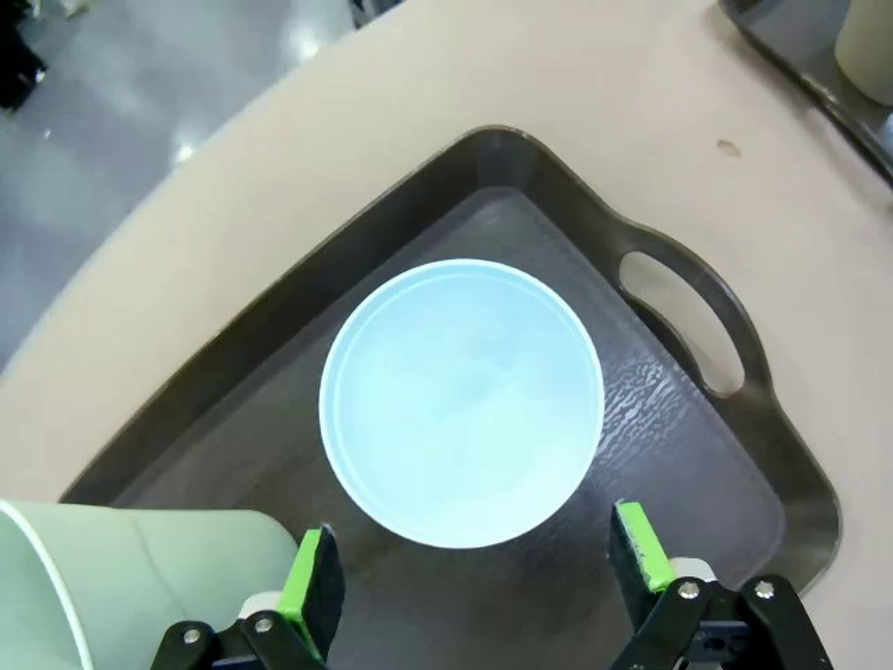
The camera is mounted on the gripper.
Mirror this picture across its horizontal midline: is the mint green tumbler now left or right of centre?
left
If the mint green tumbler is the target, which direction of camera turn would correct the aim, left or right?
left
